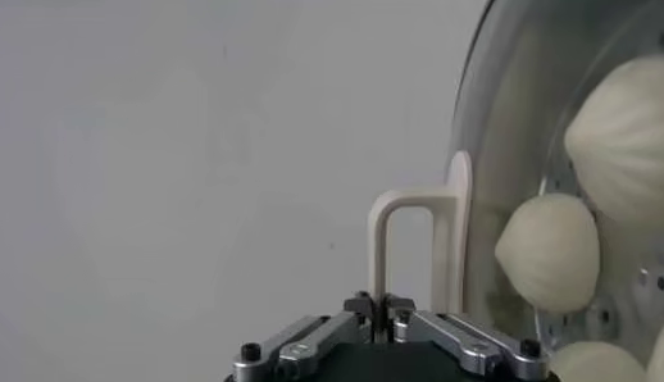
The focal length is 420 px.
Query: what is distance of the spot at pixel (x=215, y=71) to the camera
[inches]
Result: 19.3
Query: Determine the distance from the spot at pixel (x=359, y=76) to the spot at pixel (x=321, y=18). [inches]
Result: 3.0
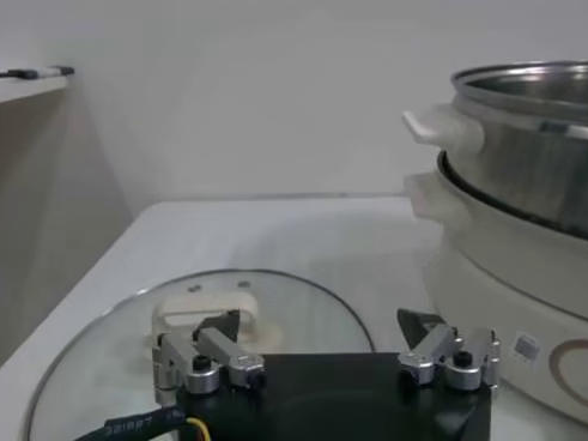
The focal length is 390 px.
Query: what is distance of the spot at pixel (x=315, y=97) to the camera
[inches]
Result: 23.4
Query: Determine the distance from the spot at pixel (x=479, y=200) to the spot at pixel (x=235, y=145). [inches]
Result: 17.0
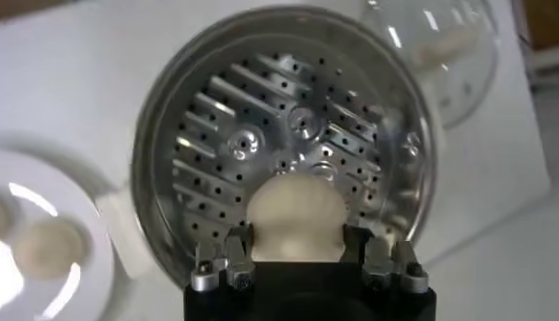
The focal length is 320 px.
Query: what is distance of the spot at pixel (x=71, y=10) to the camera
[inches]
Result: 16.2
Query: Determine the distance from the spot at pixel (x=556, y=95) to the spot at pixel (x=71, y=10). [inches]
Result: 57.7
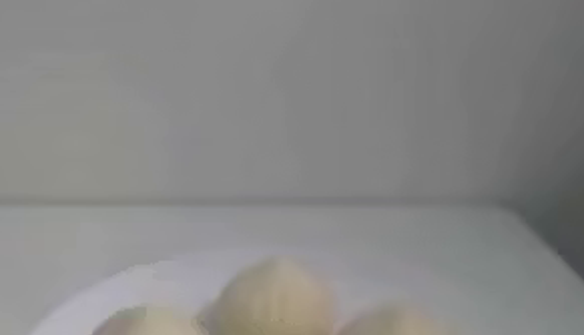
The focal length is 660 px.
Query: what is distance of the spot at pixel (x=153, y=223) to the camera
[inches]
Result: 22.9
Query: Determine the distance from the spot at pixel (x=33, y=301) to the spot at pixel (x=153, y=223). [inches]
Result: 5.7
